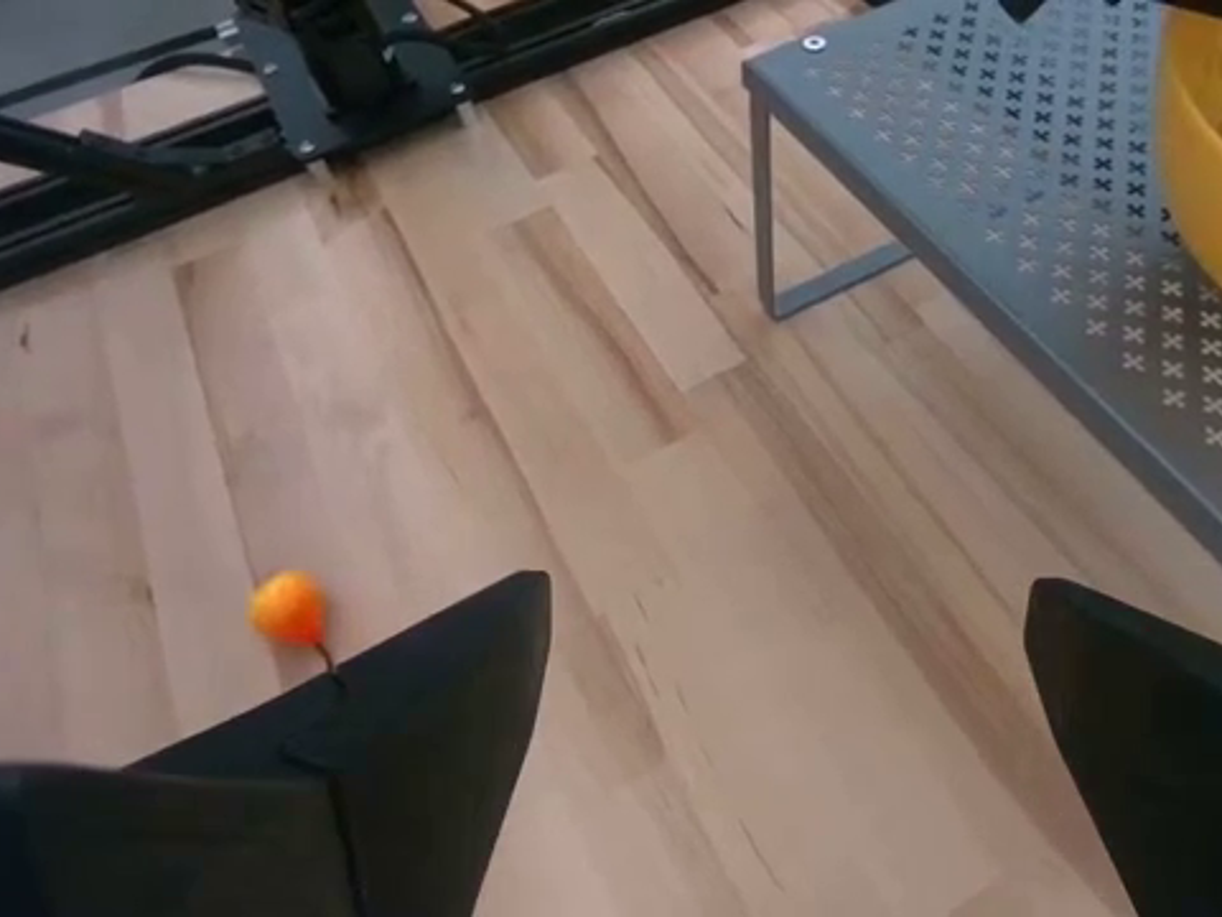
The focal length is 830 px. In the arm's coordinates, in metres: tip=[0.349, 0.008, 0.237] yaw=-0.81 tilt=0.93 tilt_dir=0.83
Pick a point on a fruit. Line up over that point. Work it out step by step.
Fruit: at (288, 599)
Where the gripper would land: (814, 857)
Error right in the image ~ -0.227 m
Error up in the image ~ 0.102 m
Image right, in the arm's axes = (cos(yaw), sin(yaw)) = (cos(-0.81), sin(-0.81)) = (0.689, -0.724)
Image up, in the arm's axes = (-sin(yaw), cos(yaw)) = (0.724, 0.689)
Move = error right * image right + error up * image up = -0.227 * (0.689, -0.724) + 0.102 * (0.724, 0.689) = (-0.083, 0.235) m
Target = tip + move = (0.349, 0.008) + (-0.083, 0.235) = (0.266, 0.243) m
Length of the move = sqrt((-0.083)**2 + 0.235**2) = 0.249 m
Lined up already (within 0.02 m)? 0.249 >= 0.02, so no
